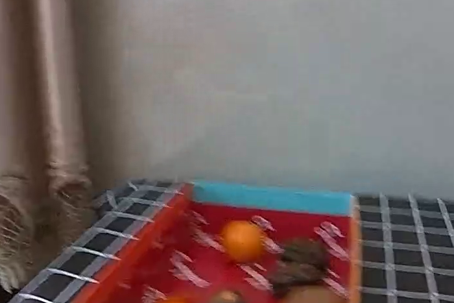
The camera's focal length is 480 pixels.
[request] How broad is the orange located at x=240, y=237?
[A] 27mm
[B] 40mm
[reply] [B]
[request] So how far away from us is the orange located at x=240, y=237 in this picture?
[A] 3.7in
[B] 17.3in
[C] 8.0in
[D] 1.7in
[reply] [B]
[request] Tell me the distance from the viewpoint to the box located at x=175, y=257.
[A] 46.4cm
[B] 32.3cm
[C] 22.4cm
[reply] [A]
